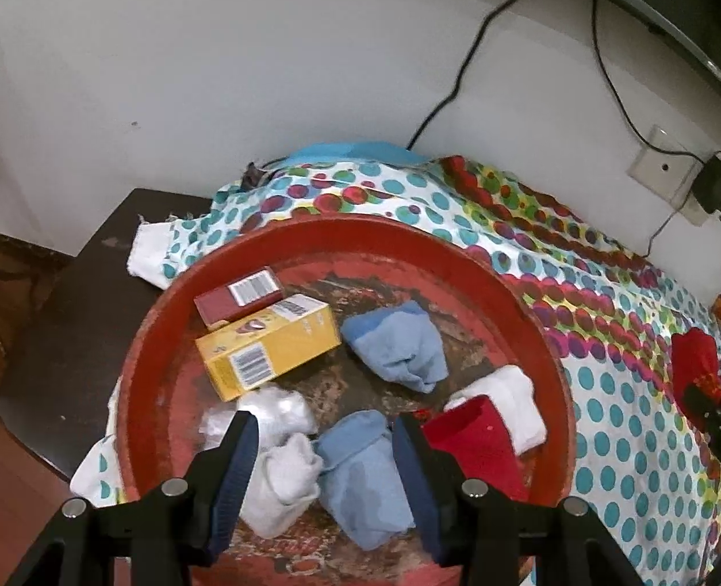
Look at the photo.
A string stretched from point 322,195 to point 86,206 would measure 71.2 centimeters.
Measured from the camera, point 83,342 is 37.2 centimeters away.
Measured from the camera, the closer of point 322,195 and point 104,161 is point 322,195.
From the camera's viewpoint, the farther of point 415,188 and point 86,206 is point 86,206.
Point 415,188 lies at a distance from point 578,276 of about 22.5 centimeters.
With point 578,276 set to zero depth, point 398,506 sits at -20.8 centimeters.
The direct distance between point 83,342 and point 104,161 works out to 39.9 centimeters.
